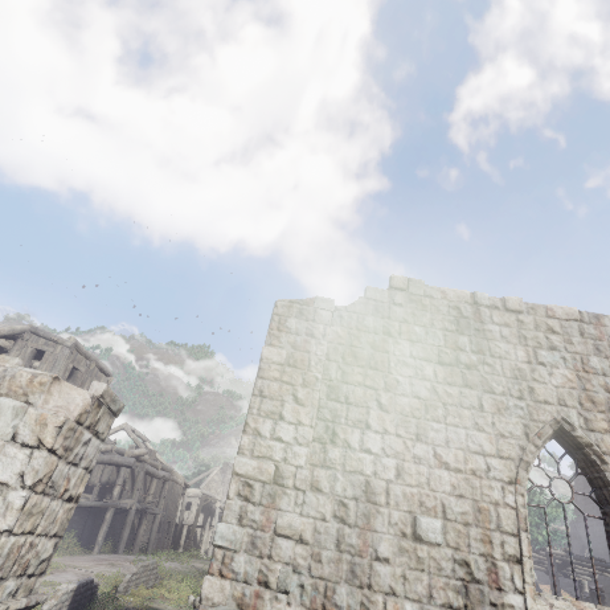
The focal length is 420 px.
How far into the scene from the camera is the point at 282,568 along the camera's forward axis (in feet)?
23.7

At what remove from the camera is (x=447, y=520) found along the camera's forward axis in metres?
7.88

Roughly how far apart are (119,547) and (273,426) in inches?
936

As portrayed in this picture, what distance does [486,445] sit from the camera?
8.51 metres

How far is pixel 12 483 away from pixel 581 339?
11.5m

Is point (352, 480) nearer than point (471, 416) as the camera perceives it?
Yes

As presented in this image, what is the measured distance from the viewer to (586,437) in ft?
27.9

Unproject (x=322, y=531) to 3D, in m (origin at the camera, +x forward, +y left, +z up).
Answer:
(7.75, -0.32, -3.90)

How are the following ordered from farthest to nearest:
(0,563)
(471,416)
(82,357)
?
(82,357)
(471,416)
(0,563)

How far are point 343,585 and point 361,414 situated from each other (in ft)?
9.11

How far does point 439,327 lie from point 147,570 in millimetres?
16107

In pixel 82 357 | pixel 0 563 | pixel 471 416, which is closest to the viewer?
pixel 0 563

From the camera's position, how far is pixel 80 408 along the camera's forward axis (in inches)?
339

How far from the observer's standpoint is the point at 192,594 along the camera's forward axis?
1820 cm

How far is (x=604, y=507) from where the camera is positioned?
8.26 meters

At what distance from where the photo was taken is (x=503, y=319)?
9.83 meters

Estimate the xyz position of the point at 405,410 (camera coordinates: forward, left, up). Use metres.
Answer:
(8.78, -2.06, -2.12)

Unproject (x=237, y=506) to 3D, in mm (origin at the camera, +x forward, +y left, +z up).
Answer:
(7631, 1132, -3408)

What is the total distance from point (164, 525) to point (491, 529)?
36.7 metres

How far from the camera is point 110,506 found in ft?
82.7

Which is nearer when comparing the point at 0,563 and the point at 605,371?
the point at 0,563

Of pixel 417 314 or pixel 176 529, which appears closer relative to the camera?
pixel 417 314

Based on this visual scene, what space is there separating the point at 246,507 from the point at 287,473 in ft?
2.85
